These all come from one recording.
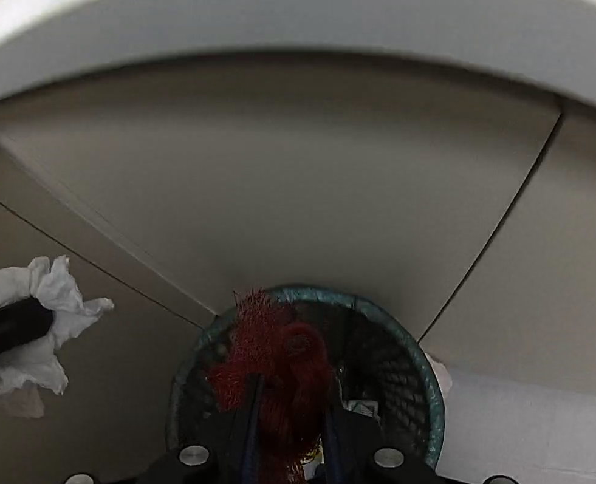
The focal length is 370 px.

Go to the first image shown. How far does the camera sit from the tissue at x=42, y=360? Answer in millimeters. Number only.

128

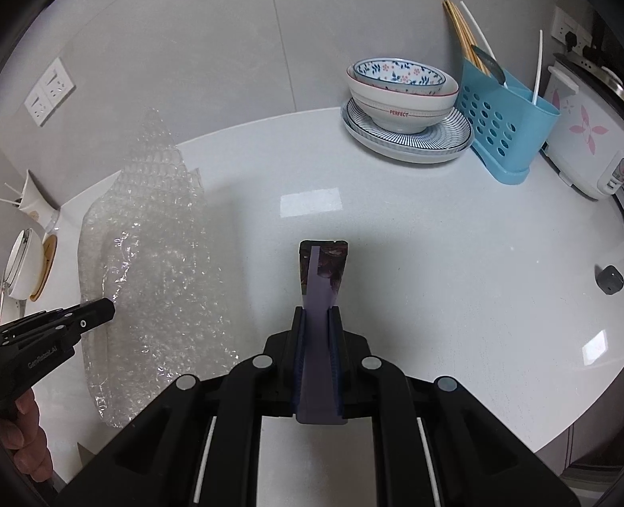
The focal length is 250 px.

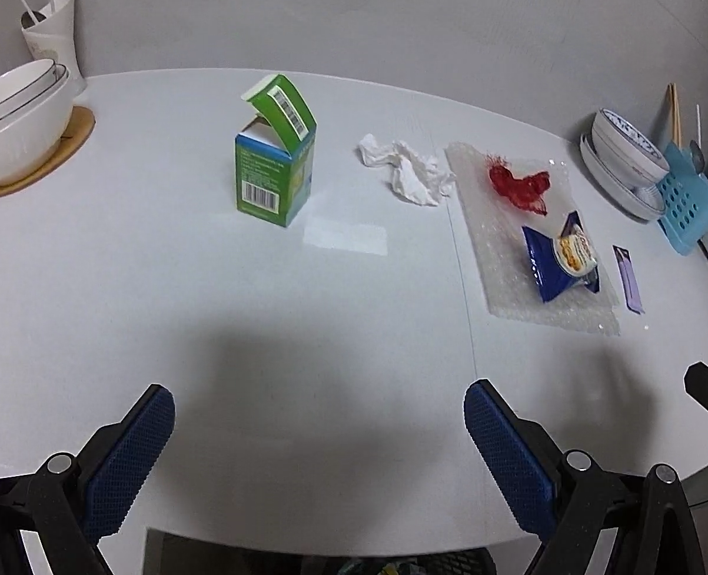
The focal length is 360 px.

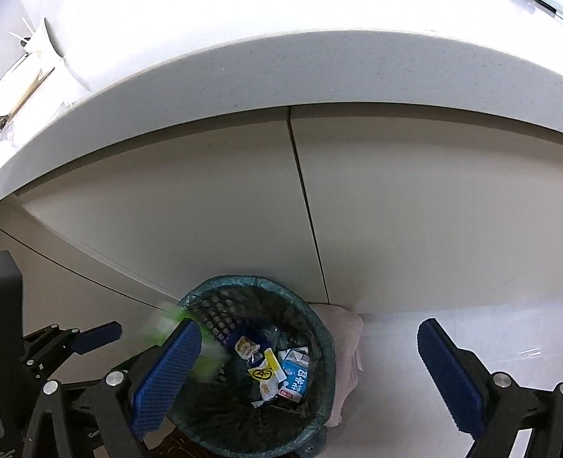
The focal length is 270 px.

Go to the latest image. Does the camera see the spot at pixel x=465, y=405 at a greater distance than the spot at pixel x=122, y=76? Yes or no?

No

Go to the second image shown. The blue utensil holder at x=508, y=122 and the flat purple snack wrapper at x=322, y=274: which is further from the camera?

blue utensil holder

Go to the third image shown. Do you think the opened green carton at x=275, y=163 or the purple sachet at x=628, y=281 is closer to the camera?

opened green carton

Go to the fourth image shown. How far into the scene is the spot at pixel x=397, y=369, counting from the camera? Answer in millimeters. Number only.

708

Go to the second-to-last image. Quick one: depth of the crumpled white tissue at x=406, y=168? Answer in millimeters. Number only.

327

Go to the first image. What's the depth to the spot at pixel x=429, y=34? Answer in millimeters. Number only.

97

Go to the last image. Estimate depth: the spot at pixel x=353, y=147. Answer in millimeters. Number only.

165

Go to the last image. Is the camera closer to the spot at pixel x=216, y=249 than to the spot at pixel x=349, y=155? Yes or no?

No

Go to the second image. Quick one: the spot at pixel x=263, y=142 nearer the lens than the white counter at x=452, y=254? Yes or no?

No

